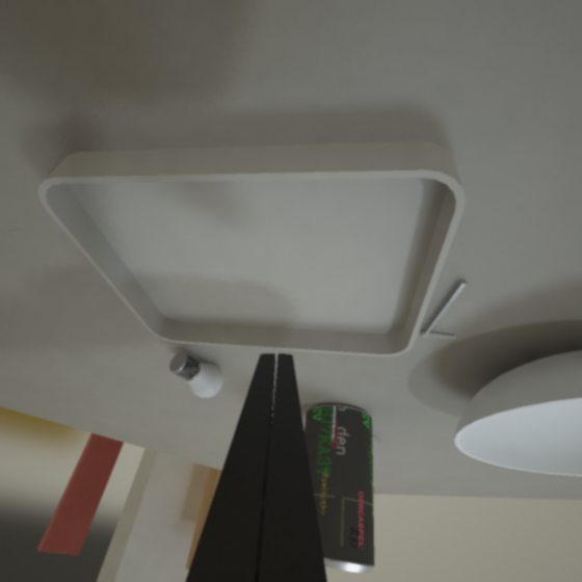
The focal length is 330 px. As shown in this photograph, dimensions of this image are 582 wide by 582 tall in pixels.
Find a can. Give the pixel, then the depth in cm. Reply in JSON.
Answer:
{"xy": [342, 483], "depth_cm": 27.3}

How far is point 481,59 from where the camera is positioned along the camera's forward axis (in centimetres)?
9.2

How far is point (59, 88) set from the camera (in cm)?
11.4

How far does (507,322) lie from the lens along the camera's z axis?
18.5cm

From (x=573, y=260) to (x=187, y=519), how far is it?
1556mm

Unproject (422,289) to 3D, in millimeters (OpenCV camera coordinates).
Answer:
(61, -1, 155)

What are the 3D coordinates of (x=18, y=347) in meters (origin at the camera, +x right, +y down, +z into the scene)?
(-0.254, 0.053, 0.312)

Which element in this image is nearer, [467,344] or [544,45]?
[544,45]

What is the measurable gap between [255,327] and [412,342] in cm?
9.6

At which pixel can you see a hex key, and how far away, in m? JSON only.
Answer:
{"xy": [441, 313], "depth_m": 0.181}

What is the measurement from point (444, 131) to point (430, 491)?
69.7cm

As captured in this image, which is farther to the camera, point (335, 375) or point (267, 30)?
point (335, 375)

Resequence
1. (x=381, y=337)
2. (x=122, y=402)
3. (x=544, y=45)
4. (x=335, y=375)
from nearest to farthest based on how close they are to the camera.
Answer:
(x=544, y=45), (x=381, y=337), (x=335, y=375), (x=122, y=402)

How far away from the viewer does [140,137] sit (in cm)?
12.5

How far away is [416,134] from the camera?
111 mm

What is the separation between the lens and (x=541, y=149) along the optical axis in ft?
0.358

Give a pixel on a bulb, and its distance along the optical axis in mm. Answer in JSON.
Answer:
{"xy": [197, 374], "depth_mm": 260}

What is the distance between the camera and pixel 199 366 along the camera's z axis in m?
0.263

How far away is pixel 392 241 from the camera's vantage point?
0.145 m

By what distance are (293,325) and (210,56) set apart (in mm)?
147
